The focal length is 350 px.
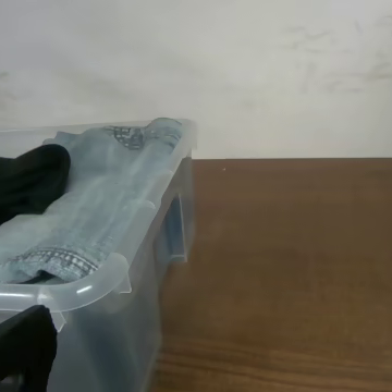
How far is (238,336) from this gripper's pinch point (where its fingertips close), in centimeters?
22.4

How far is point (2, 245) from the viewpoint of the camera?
0.281 m

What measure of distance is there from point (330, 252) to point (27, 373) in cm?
35.0

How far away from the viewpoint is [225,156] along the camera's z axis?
2.104 feet

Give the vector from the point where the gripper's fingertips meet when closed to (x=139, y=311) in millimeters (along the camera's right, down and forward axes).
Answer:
(-44, 44, 147)

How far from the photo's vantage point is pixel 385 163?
54.8 cm

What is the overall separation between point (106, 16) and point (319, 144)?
40.7cm

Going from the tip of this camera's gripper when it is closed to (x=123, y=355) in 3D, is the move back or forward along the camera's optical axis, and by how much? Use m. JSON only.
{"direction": "forward", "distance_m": 0.128}

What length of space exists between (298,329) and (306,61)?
405mm

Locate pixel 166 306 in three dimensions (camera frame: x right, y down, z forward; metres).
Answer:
(-0.028, 0.106, 0.342)

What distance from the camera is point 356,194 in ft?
1.567

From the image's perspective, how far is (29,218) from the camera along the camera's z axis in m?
0.308

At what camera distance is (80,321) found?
187 mm

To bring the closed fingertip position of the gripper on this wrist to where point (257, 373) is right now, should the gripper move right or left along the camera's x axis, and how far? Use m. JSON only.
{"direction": "right", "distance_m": 0.040}

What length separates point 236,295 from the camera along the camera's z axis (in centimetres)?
34.2

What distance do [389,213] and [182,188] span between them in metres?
0.271

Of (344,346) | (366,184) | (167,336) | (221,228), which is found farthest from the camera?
(366,184)

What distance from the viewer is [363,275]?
34.2 centimetres

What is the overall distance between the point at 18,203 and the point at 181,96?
1.201ft

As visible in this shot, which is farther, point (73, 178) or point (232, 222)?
point (232, 222)

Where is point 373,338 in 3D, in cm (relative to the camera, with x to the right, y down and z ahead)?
(14.6, 11.7, 27.8)

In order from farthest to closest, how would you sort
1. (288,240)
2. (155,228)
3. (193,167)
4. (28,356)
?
(193,167) → (288,240) → (155,228) → (28,356)

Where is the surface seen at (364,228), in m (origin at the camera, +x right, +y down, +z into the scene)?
(0.201, 0.038, 0.408)

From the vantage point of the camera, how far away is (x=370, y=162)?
0.558 meters

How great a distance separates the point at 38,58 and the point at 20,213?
438 mm

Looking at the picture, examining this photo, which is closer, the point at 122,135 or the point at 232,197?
the point at 122,135

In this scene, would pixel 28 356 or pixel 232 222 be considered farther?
pixel 232 222
